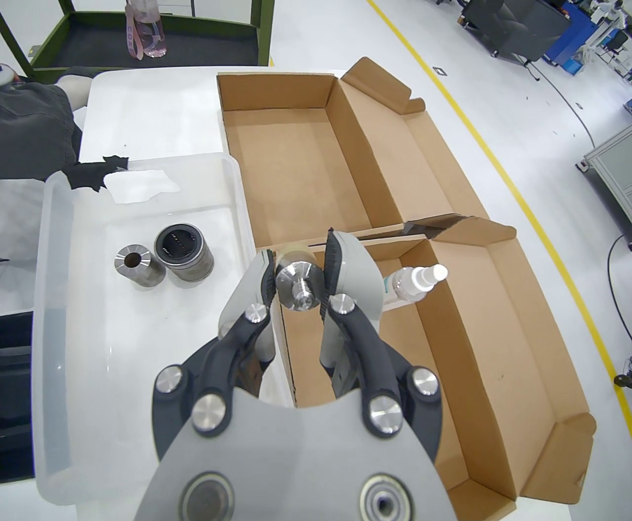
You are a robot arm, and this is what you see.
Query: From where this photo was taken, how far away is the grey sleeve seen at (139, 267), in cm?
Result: 25.5 cm.
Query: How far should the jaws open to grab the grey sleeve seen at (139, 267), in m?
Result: 0.036 m.
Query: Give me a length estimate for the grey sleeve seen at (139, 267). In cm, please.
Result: 5.9 cm.
